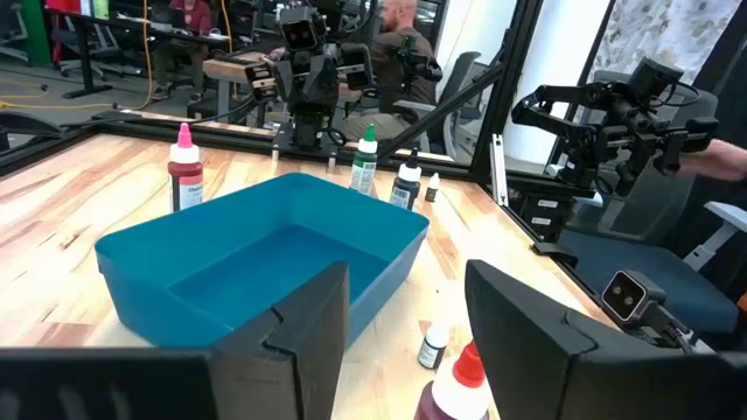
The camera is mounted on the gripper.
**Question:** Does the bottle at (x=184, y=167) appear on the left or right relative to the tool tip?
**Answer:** Left

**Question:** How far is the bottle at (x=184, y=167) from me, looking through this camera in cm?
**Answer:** 37.5 cm

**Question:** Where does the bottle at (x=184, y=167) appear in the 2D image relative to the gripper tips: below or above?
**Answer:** Above

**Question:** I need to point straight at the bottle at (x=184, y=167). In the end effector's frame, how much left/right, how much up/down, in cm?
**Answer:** Left by 20.2 cm, then down by 2.9 cm

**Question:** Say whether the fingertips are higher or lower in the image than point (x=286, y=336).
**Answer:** Higher

